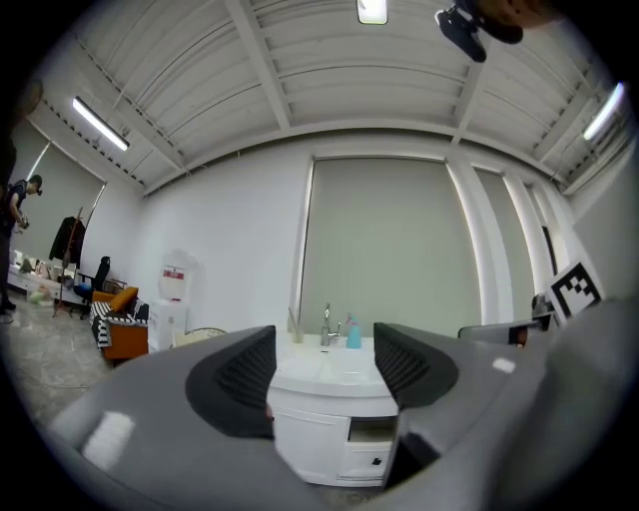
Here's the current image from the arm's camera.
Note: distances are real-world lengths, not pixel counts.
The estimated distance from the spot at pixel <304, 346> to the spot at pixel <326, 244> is 0.78 metres.
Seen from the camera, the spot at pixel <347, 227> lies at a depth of 1.25 metres.
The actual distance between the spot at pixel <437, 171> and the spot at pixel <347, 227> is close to 1.26 metres.
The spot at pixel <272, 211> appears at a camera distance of 1.23 metres.
